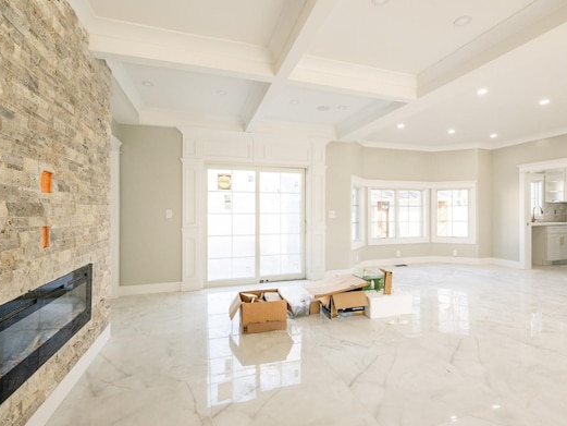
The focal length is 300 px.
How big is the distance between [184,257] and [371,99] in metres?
3.68

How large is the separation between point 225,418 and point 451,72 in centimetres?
366

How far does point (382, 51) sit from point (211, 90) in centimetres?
212

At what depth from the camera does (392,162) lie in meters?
6.78

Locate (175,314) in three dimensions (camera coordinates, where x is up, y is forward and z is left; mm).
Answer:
(-1241, 3751, 1315)

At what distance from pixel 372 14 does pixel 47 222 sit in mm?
2780

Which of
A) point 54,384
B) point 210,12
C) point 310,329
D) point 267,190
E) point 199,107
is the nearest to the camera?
point 54,384

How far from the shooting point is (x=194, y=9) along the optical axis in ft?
8.00

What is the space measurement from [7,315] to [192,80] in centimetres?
292

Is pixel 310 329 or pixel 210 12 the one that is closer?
pixel 210 12

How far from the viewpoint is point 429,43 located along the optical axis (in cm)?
275

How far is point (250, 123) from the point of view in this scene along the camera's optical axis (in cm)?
459

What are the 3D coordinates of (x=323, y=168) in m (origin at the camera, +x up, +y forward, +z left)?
(0.83, 5.50, -0.75)

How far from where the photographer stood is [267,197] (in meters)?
5.33

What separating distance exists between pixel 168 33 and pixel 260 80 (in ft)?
3.01

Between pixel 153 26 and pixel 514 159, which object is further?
pixel 514 159

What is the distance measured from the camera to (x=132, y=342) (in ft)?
9.66

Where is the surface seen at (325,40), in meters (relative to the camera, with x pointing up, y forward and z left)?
(1.62, 2.80, -0.41)

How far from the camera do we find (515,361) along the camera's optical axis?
2389 mm

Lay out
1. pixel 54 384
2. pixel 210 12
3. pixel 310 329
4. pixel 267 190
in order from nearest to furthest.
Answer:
1. pixel 54 384
2. pixel 210 12
3. pixel 310 329
4. pixel 267 190

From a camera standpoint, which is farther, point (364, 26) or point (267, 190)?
point (267, 190)

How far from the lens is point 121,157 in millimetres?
4599

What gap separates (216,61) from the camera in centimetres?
292
